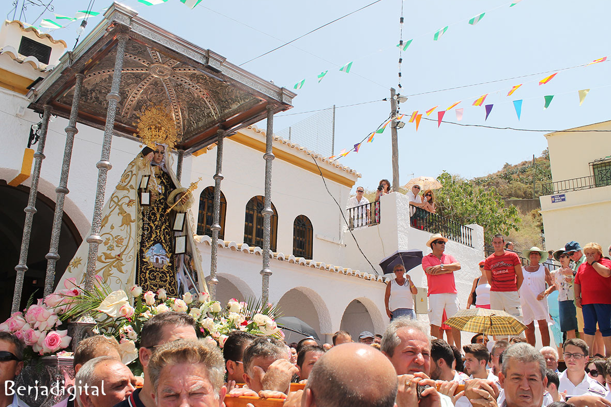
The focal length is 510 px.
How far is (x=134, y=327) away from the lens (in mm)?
4103

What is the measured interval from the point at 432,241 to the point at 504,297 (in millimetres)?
1421

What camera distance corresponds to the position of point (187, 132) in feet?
22.5

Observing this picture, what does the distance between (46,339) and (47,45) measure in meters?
6.00

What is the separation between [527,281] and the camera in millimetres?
7996

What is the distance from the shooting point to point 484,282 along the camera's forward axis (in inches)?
343

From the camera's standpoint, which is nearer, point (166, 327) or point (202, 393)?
point (202, 393)

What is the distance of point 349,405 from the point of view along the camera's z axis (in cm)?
146

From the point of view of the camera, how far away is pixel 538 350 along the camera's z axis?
3418 mm

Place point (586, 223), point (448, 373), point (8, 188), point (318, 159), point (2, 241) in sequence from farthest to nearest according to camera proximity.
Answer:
point (586, 223) > point (318, 159) > point (2, 241) > point (8, 188) > point (448, 373)

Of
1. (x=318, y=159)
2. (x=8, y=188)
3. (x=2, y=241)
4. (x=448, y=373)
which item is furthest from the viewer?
(x=318, y=159)

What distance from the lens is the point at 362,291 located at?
38.5 feet

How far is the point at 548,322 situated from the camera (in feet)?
30.4

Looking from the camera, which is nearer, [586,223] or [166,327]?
[166,327]

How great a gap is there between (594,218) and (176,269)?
1800cm

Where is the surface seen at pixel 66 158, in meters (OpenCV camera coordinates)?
(-2.53, -0.48, 5.45)

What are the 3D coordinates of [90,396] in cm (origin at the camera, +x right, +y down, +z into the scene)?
(-109, 98, 260)

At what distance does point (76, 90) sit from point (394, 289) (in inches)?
223

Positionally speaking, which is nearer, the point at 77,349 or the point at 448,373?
the point at 77,349

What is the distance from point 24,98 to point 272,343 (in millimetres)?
5993

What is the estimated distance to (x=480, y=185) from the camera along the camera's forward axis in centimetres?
4124

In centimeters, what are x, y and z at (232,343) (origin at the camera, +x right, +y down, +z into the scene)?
(-52, 100, 367)

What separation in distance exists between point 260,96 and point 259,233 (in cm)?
625
